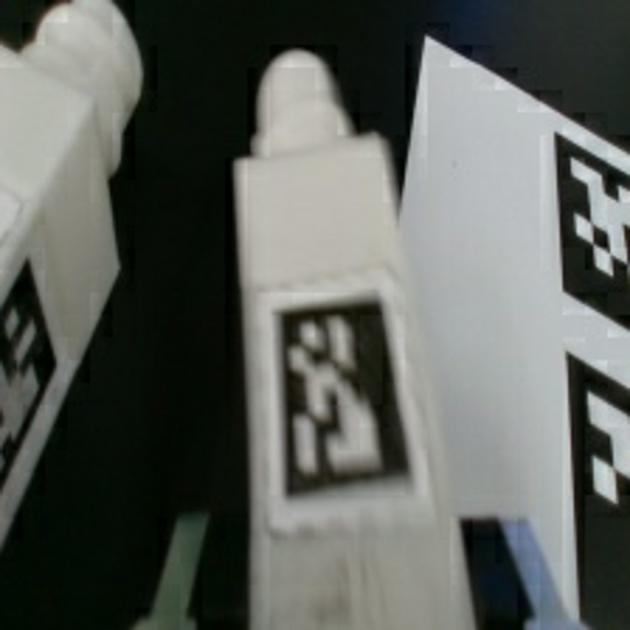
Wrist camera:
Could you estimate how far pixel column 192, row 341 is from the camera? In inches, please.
4.3 in.

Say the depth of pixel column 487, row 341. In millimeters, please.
127 mm.

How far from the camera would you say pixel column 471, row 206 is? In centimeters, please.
14.7 cm.

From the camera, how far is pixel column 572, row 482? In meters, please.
0.114 m.

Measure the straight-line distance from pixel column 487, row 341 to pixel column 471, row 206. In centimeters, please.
3.1 cm.

